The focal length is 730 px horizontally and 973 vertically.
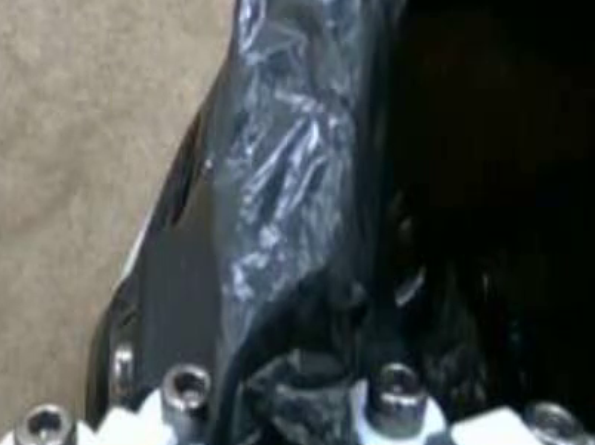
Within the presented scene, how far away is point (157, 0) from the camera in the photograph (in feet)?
2.262

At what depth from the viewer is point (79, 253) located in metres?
0.560

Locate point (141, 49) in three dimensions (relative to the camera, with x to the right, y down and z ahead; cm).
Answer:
(-14.5, -12.1, 66.0)

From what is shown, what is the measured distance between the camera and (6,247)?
21.29 inches

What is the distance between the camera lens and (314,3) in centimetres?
12.1

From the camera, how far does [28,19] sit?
2.066ft

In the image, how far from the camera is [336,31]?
0.120 m

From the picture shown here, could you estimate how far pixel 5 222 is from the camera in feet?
1.797

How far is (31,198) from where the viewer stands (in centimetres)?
56.3

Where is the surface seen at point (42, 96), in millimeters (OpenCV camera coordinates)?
(-221, -82, 604)

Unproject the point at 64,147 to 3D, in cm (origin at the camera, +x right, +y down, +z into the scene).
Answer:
(-19.7, -4.8, 59.2)

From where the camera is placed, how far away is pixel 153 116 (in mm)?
635
